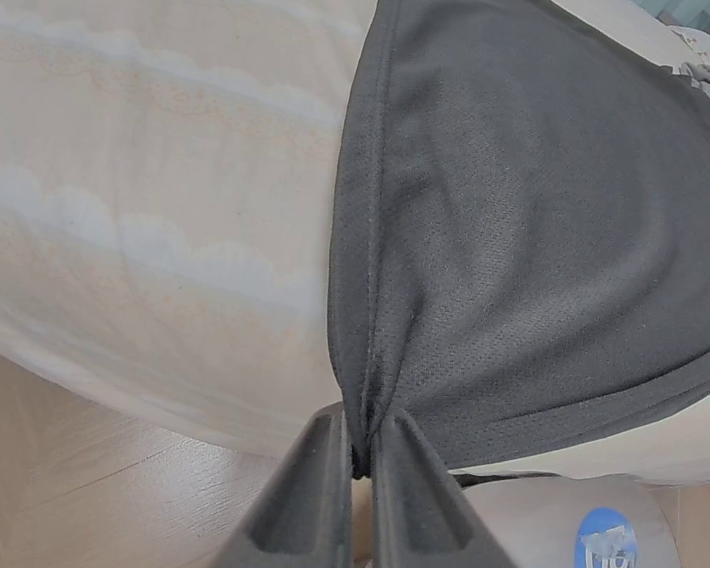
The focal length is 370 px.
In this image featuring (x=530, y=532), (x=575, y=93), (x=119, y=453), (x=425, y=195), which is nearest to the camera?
(x=425, y=195)

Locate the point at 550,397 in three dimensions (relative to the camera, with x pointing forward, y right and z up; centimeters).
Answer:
(12.9, 7.4, -4.5)

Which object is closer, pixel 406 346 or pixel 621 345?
pixel 406 346

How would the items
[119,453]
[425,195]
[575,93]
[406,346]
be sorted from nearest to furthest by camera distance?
[406,346]
[425,195]
[575,93]
[119,453]

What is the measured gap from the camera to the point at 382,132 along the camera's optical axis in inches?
5.33

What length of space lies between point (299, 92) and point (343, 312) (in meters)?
0.10

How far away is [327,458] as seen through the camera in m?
0.07

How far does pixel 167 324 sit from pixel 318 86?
118 millimetres

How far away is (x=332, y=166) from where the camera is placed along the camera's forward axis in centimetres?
13.4

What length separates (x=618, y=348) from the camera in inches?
5.54

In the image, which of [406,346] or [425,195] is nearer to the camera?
[406,346]

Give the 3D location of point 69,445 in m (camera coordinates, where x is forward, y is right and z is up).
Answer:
(0.395, -0.369, -0.223)

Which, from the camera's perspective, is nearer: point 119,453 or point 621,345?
point 621,345

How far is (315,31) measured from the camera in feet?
0.54

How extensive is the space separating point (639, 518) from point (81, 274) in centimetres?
49.2

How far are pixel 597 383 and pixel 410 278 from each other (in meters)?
0.10

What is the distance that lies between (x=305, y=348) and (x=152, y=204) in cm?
6.9

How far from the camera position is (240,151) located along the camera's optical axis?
12.5 centimetres

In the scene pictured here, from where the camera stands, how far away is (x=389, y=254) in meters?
0.12

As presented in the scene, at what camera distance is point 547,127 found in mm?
170

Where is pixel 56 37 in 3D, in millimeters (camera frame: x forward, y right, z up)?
(112, -136, 104)

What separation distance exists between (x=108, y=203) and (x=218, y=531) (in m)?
0.48

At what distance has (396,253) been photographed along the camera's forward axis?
0.12 meters
